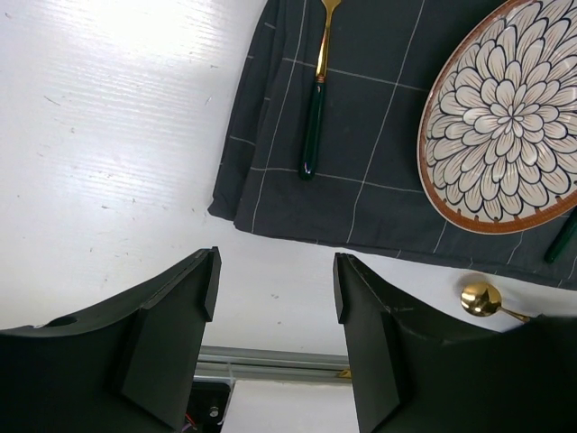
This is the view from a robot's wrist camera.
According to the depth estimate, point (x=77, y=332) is 6.2 centimeters from the camera.
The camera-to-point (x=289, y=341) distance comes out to 42.2 centimeters.
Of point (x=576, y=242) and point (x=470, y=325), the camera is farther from point (x=576, y=242).
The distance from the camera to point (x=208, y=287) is 14.2 centimeters.
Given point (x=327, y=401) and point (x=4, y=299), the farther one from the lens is point (x=327, y=401).
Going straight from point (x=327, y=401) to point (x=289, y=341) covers 12.8 centimeters.
